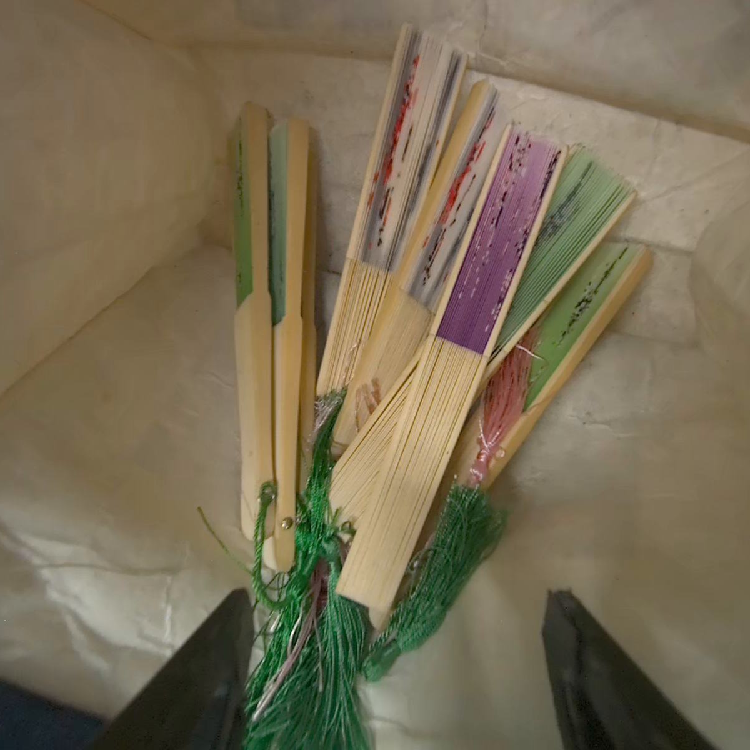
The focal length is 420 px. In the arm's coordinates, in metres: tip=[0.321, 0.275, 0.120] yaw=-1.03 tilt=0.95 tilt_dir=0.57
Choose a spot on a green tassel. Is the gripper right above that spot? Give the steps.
Green tassel: at (469, 529)
Spot straight below the gripper: (420, 615)
Gap right in the picture ≈ 0.019 m
Gap up in the picture ≈ 0.028 m
Picture right, in the arm's axes = (cos(yaw), sin(yaw)) = (cos(-1.03), sin(-1.03)) = (0.515, -0.857)
Picture up, in the arm's axes = (-sin(yaw), cos(yaw)) = (0.857, 0.515)
Move = gap right × picture right + gap up × picture up = 0.019 × (0.515, -0.857) + 0.028 × (0.857, 0.515) = (0.034, -0.002) m
Target = tip + move = (0.321, 0.275) + (0.034, -0.002) = (0.355, 0.273) m
Length of the move = √(0.034² + (-0.002)²) = 0.034 m
Lined up (within 0.02 m)? 0.034 ≥ 0.02, so no
